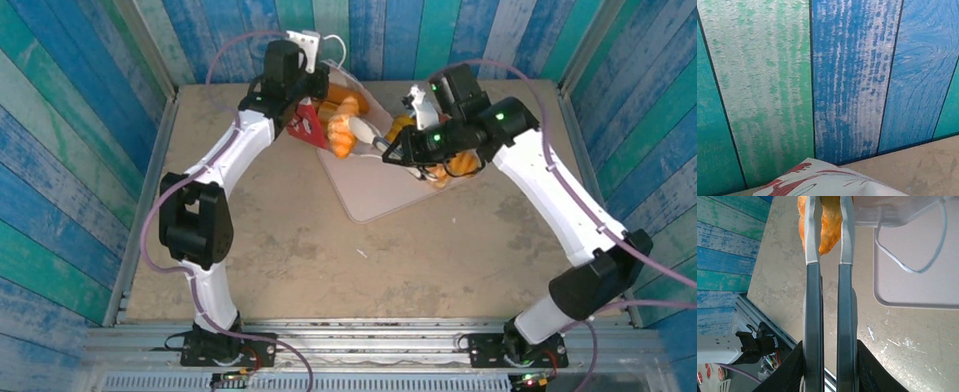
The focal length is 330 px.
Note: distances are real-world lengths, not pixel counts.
<question>Distance between the spot at pixel column 822, row 76 and the spot at pixel column 708, row 99 please
Tell me briefly.</question>
<answer>About 11.8 cm apart.</answer>
<question>Roughly how far is the spot at pixel column 765, row 11 from the spot at pixel column 926, row 23 in the actual scene? Tell me briefly.</question>
<answer>Estimated: 17.3 cm.</answer>
<question>Which is the more faraway one, the spot at pixel column 946, row 29 or the spot at pixel column 765, row 11? Answer in a sentence.</question>
<answer>The spot at pixel column 946, row 29 sits farther back.</answer>
<question>Tell me the distance from the viewpoint to the spot at pixel column 781, row 53. Tell me briefly.</question>
<answer>Somewhere near 32.8 cm.</answer>
